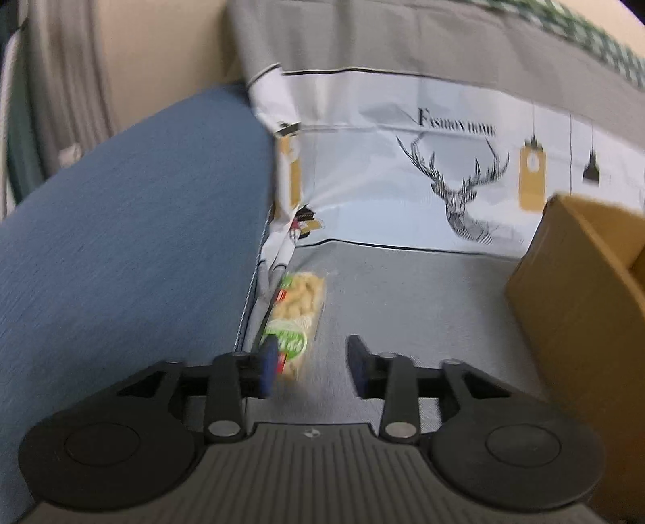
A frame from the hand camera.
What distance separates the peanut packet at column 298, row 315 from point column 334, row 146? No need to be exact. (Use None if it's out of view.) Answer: 29 centimeters
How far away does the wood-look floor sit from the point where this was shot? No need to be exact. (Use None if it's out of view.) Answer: None
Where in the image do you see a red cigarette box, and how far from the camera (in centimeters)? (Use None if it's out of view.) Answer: None
